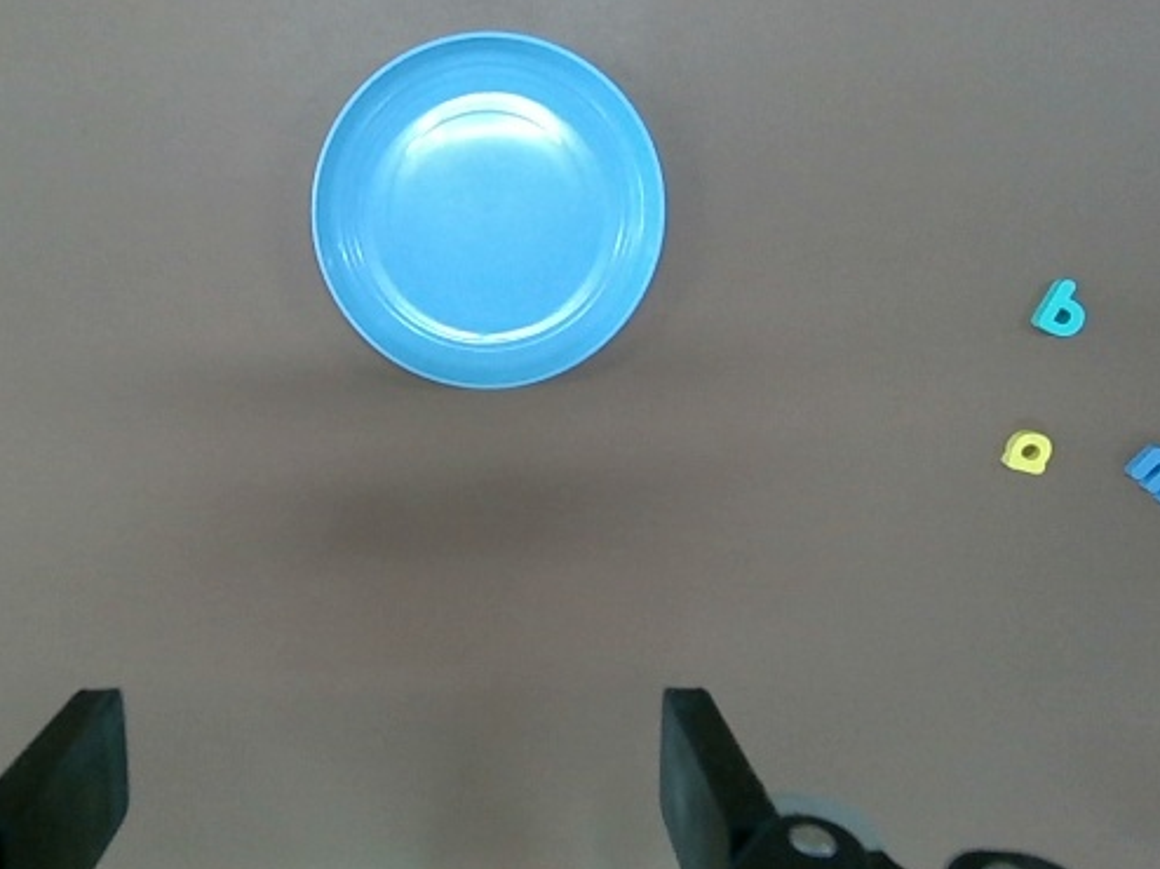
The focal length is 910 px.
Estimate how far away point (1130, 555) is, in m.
0.574
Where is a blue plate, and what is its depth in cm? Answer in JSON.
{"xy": [489, 191], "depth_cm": 52.5}
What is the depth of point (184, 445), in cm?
56.5
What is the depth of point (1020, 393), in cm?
55.2
